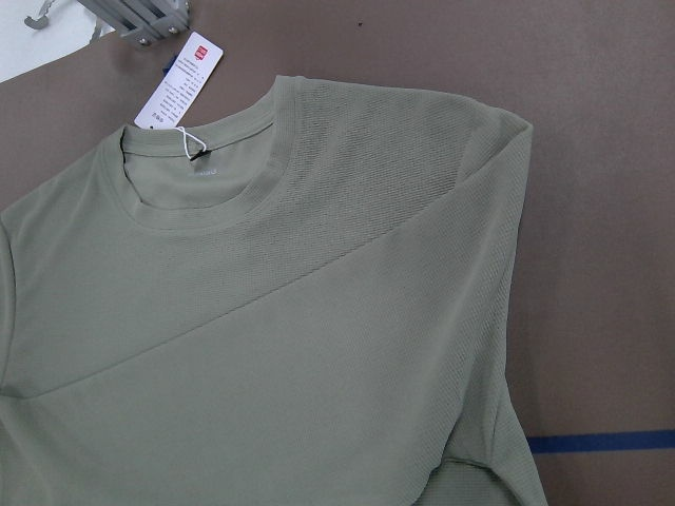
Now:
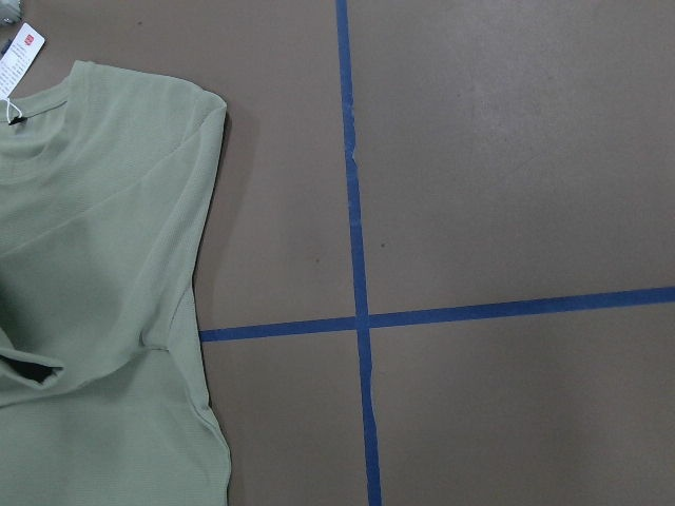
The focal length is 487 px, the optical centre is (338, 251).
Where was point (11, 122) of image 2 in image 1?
[192, 157]
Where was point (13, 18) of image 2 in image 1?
[178, 27]
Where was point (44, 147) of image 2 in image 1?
[245, 187]
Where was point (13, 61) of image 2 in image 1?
[180, 80]
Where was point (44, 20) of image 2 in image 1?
[219, 27]
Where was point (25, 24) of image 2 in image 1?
[195, 34]
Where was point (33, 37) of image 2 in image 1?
[206, 49]
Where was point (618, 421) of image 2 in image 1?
out of view
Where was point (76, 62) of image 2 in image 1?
[278, 78]
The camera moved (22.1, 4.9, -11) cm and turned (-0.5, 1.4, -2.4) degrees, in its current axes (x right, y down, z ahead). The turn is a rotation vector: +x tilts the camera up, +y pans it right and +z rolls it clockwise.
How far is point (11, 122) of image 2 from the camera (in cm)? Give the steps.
Same point in image 1: (192, 157)
Lens distortion: small
Without the rotation = (192, 157) rotated by (0.5, -1.4, 2.4) degrees = (183, 146)
Disparity in x = 183 - 11 = 172 px
Pixels from centre = 183 - 338 = -155 px
Depth = (focal length * move right - pixels from centre * move ahead) / disparity = (487 * 22.1 - (-155) * (-11)) / 172 = (10762.7 - 1705) / 172 = 9057.7 / 172 = 52.7 cm
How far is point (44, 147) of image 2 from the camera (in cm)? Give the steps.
Same point in image 1: (245, 187)
Lens distortion: small
Without the rotation = (245, 187) rotated by (0.5, -1.4, 2.4) degrees = (235, 178)
Disparity in x = 235 - 44 = 191 px
Pixels from centre = 235 - 338 = -103 px
Depth = (focal length * move right - pixels from centre * move ahead) / disparity = (487 * 22.1 - (-103) * (-11)) / 191 = (10762.7 - 1133) / 191 = 9629.7 / 191 = 50.4 cm
